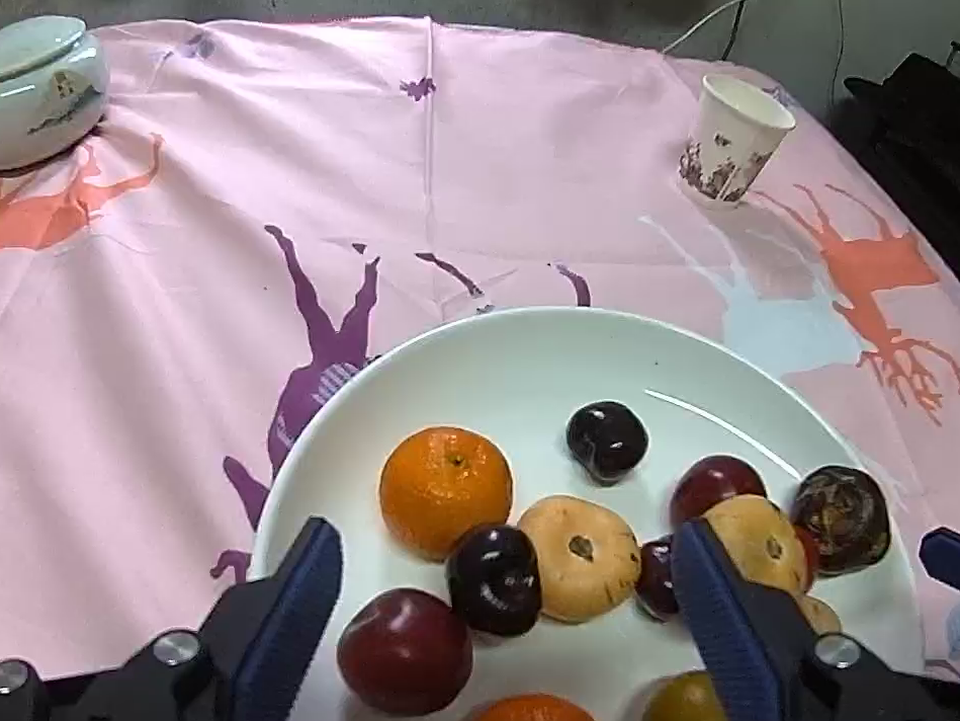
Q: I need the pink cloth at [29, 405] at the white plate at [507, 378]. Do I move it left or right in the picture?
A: right
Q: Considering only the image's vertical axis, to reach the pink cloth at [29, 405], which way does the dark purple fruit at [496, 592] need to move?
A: up
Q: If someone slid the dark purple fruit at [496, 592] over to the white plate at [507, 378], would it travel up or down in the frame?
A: up
